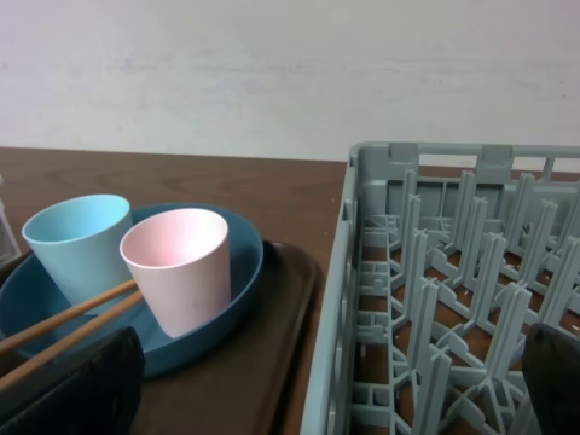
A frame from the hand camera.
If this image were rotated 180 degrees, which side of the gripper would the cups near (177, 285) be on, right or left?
right
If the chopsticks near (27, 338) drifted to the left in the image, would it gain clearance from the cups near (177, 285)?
yes
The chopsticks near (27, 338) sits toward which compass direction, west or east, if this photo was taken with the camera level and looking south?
east
